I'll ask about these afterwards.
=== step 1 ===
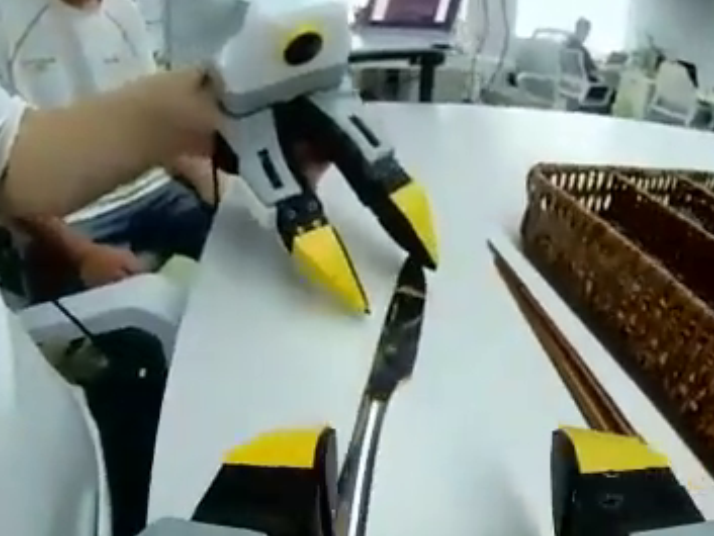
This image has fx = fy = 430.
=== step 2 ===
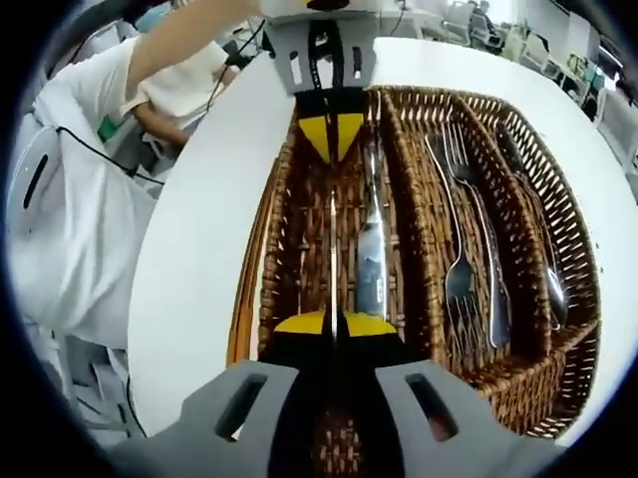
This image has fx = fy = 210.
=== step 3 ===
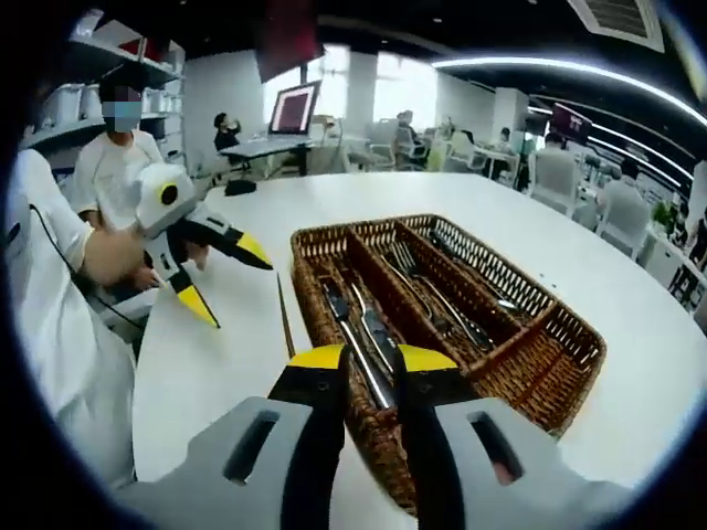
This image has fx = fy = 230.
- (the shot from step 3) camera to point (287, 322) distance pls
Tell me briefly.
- The estimated depth of point (287, 322) from the camera is 237mm.
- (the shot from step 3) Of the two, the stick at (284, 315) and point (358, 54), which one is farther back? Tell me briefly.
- Looking at the stick at (284, 315) and point (358, 54), the one further back is point (358, 54).
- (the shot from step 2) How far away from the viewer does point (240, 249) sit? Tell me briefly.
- Point (240, 249) appears at a camera distance of 239mm.
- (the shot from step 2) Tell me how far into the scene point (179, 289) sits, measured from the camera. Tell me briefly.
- The estimated depth of point (179, 289) from the camera is 196mm.
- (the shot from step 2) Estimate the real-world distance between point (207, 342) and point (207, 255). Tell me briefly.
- A string stretched from point (207, 342) to point (207, 255) would measure 108mm.
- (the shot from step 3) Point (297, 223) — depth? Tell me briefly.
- The estimated depth of point (297, 223) from the camera is 451mm.
